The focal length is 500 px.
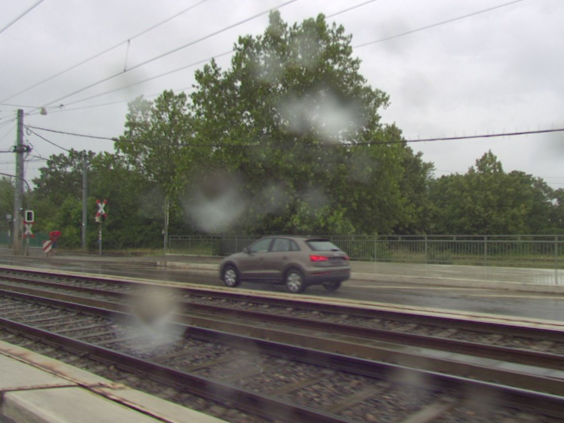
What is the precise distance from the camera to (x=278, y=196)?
26.2 m

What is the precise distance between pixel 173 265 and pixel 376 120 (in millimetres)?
14014

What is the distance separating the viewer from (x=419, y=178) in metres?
45.4

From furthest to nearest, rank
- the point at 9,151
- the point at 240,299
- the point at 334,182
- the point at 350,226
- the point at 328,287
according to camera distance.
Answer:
1. the point at 9,151
2. the point at 334,182
3. the point at 350,226
4. the point at 328,287
5. the point at 240,299

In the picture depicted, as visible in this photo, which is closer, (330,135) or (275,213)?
(330,135)

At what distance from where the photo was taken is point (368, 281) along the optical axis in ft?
41.5

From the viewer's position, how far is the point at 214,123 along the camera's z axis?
28132mm

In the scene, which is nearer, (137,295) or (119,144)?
(137,295)

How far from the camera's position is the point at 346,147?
26766 millimetres

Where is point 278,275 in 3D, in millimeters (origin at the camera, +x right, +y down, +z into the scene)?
(-82, 1720, 13821)

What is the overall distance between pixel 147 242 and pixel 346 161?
25307 millimetres

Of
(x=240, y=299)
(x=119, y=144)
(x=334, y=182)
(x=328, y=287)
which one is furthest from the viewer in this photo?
(x=119, y=144)

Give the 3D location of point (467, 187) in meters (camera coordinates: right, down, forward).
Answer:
(16.80, -2.13, 45.11)

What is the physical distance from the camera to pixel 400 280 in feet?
56.2

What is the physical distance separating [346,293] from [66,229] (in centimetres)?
4098

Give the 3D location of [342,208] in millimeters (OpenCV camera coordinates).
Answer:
(3099, -141, 25718)

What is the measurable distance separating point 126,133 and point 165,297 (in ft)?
124

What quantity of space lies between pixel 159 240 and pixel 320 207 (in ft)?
79.4

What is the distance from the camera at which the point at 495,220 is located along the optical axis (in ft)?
145

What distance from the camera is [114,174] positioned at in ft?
156

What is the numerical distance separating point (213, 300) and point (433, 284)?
8255mm

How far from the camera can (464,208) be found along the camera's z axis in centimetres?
4823
